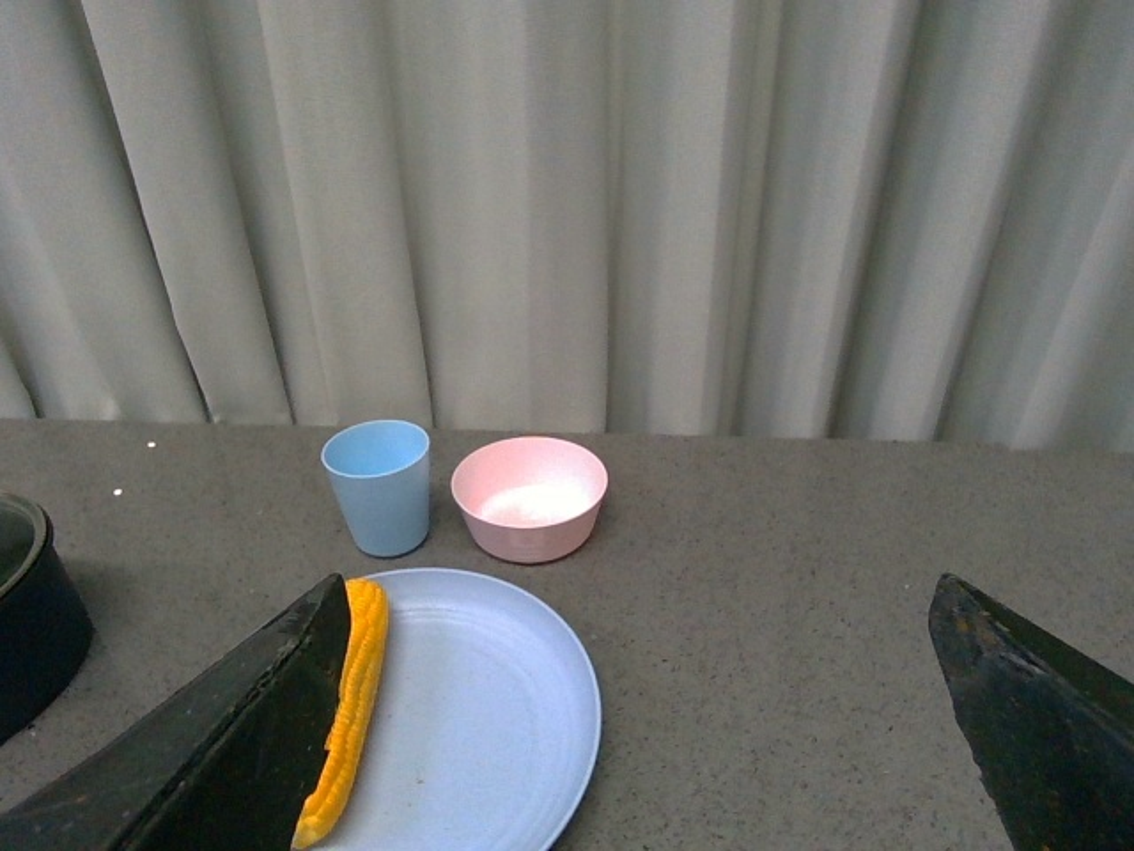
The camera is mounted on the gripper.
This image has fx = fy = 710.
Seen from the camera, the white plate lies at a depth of 39.6 cm.
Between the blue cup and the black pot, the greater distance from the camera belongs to the blue cup.
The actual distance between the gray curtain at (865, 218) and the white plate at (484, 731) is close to 48.9 cm.
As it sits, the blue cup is 8.2 cm tall.
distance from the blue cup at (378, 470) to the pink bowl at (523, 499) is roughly 11.9 cm
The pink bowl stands 4.3 cm high.
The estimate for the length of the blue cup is 10.2 cm.
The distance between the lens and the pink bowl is 58.5 cm.
